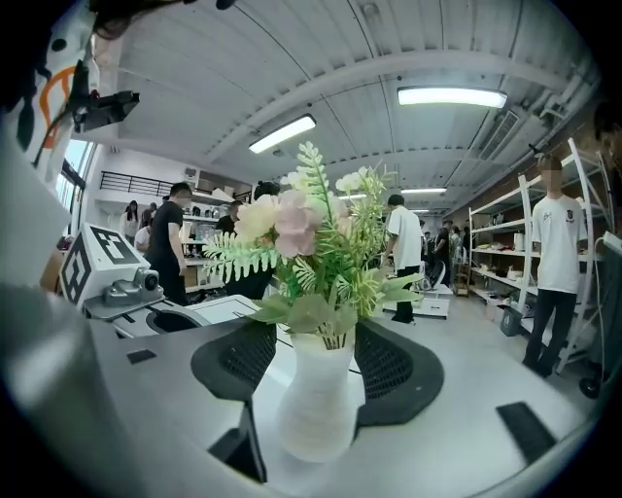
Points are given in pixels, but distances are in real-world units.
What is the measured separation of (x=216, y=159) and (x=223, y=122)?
97.5 centimetres

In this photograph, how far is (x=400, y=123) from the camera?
166.4 centimetres

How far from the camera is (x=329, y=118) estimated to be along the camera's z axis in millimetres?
1785

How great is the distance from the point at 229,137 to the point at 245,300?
2.758 meters

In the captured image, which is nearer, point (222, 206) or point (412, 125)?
point (412, 125)

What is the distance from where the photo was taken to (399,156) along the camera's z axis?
8.233 ft

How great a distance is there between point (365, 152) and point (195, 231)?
148.85 inches

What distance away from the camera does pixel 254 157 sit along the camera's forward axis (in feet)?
9.285

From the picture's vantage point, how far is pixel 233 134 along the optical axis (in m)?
1.950

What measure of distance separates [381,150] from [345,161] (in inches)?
32.86

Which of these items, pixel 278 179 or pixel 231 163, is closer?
pixel 231 163

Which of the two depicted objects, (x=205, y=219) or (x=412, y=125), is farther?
(x=205, y=219)

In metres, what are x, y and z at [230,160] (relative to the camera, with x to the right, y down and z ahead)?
(-1.911, -1.898, 2.883)

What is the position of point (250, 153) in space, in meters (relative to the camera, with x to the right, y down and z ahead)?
(-1.322, -1.881, 2.661)

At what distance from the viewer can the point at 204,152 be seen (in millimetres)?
2393

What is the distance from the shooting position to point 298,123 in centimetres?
151.0

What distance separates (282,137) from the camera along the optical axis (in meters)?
1.794
